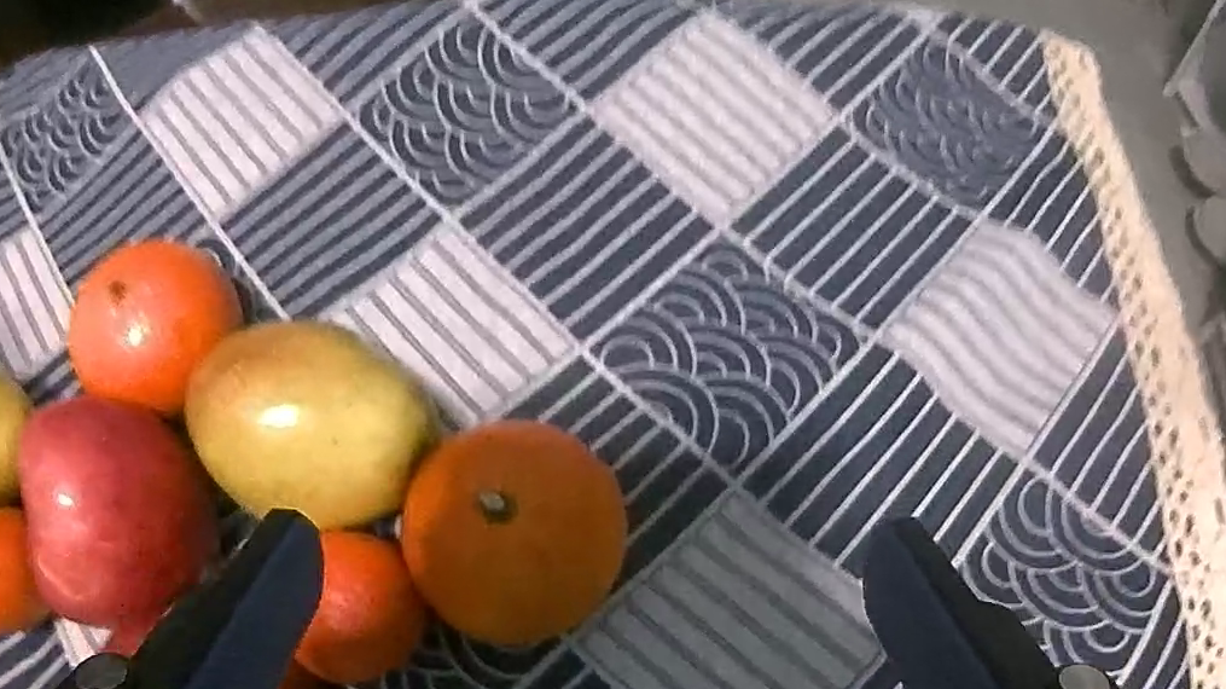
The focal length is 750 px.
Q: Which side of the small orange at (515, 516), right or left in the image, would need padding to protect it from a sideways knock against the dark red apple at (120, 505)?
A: Left
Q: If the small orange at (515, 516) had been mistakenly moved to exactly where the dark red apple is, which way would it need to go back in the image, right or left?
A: Right
